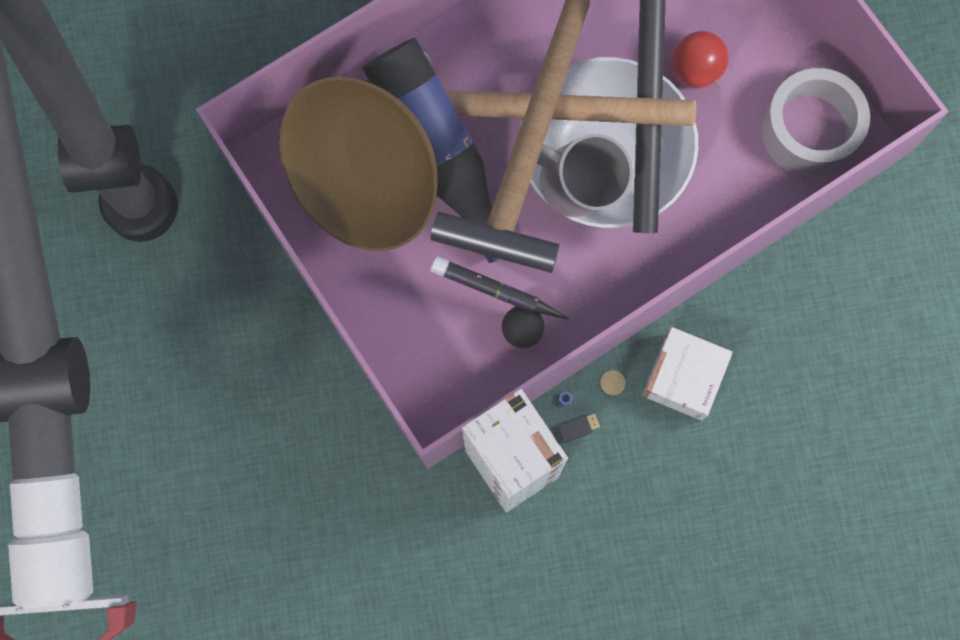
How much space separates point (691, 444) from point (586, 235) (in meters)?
0.24

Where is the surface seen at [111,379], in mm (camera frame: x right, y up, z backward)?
(-372, -60, -1405)

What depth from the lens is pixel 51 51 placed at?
1100 millimetres

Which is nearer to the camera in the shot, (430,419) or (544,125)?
(544,125)

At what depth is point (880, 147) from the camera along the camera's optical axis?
1.45 meters

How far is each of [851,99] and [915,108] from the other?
0.07m

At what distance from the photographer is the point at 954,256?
4.673 feet

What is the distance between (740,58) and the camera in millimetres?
1467

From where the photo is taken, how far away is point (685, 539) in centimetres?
136.8

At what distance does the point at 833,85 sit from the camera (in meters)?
1.42

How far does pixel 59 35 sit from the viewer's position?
110.8cm

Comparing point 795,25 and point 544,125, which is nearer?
point 544,125

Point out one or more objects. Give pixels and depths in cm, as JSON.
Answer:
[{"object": "bottle", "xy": [439, 126], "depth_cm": 134.3}, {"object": "bowl", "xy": [359, 163], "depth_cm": 138.8}]

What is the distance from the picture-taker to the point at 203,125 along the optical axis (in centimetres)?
146.0

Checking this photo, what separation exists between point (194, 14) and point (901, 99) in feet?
2.43

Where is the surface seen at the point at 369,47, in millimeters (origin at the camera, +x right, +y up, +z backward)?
(-114, 282, -1438)

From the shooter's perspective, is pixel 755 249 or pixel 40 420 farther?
pixel 755 249

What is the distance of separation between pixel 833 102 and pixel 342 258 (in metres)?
0.54
